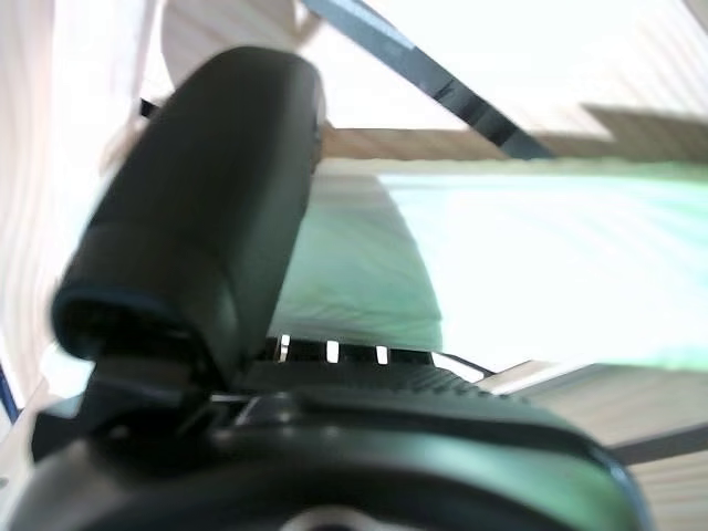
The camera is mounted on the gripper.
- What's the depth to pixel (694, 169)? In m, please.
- roughly 0.134 meters
